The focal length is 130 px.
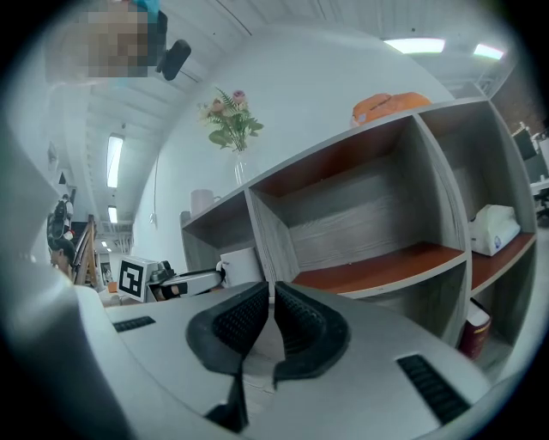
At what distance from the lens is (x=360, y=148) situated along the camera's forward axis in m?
0.183

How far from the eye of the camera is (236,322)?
6.0 centimetres

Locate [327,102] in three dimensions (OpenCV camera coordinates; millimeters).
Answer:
(156, -342, 291)

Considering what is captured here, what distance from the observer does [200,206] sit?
1.206ft

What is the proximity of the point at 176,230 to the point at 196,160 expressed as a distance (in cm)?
45.7

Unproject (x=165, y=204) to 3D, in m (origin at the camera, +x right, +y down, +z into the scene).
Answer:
(-0.859, -0.114, 0.848)

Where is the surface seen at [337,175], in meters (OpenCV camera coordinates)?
(0.148, -0.100, 0.279)

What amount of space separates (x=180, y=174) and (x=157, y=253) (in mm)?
837

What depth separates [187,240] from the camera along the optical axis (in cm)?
38.2

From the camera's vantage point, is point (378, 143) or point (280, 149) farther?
point (280, 149)

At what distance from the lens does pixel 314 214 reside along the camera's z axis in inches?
12.03

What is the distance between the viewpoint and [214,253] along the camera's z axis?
45.5 cm

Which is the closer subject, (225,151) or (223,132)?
(223,132)

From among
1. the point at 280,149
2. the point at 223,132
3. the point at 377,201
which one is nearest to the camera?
the point at 377,201

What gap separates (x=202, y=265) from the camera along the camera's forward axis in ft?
1.310

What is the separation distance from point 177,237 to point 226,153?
1.969 feet

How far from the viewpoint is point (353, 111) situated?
0.616ft

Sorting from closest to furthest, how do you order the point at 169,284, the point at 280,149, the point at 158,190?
the point at 169,284
the point at 280,149
the point at 158,190

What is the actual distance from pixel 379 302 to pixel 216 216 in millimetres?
478

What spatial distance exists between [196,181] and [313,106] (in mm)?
610

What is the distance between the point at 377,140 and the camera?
0.538 feet

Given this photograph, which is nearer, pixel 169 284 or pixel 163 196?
pixel 169 284

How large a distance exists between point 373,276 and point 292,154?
1.111 feet
